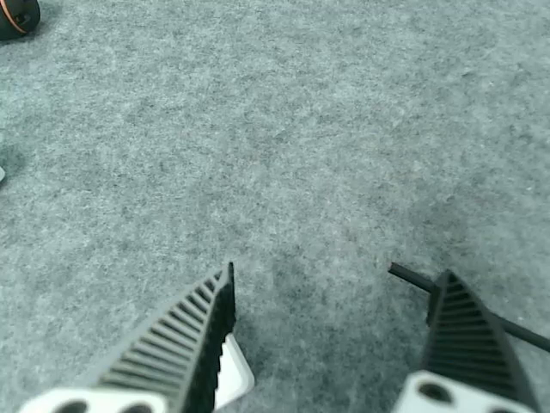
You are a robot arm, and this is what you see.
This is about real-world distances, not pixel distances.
Please estimate how far the point at (461, 75) lies from the point at (58, 266).
Answer:
9.2 inches.
Where along the depth axis is the point at (467, 369), counting from the camera?
Answer:
3.3 inches.
If I'm looking through this camera, how far away is the point at (541, 224)?
Answer:
7.0 inches.
Distance of the point at (461, 75) from camera < 20 inches?
Answer:
Yes.
Tell me: the point at (280, 117) or the point at (319, 249), which is nearer the camera?
Answer:
The point at (319, 249).
What's the length of the vector from the point at (280, 117) to the point at (541, 224)?
Answer:
5.4 inches.
how far away is the point at (498, 371) from the camera in this shot
Answer:
3.2 inches.
Tell me how far it is between the point at (498, 371) and the point at (467, 369).
Answer:
0.2 inches.
